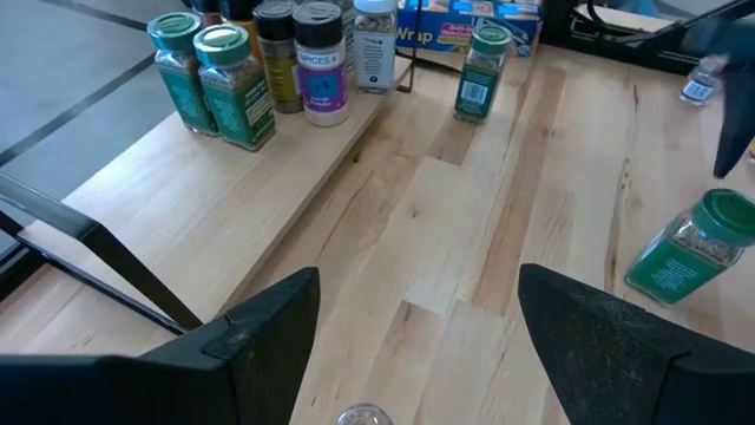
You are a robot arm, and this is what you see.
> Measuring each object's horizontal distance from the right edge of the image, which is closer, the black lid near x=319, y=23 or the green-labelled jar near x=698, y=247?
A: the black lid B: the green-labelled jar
B
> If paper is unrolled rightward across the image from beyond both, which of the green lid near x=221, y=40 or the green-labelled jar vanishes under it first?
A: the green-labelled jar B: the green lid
B
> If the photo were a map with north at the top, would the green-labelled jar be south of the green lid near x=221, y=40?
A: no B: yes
B
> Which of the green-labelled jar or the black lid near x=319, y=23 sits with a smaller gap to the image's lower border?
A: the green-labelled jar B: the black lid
A
